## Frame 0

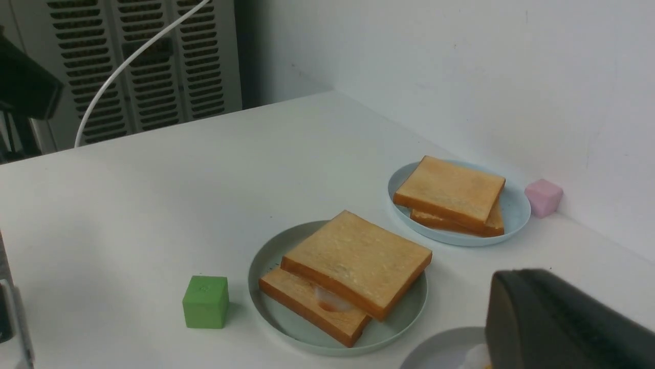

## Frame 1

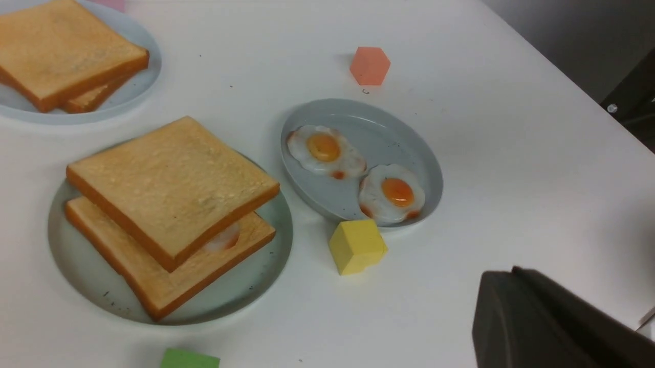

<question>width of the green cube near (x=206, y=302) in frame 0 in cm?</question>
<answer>4</answer>
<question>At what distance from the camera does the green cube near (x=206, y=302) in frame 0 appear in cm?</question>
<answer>43</answer>
